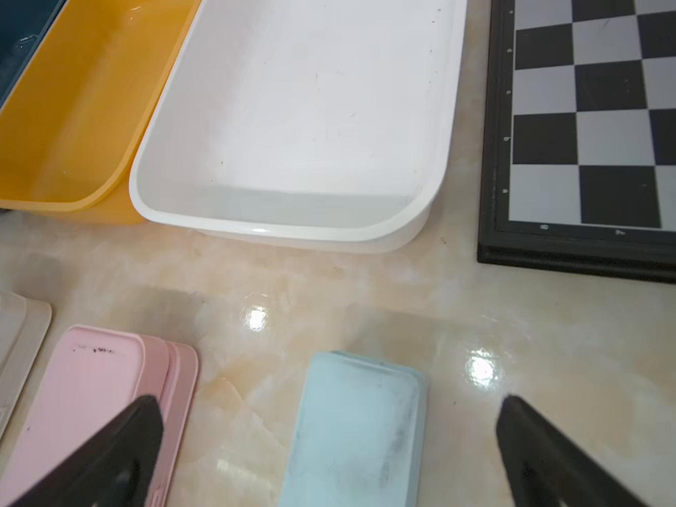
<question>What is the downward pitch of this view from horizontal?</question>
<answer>64°</answer>
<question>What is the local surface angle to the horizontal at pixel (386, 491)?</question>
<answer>0°</answer>
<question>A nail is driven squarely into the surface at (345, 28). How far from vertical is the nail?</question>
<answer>1°</answer>
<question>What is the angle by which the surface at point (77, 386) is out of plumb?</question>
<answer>88°</answer>
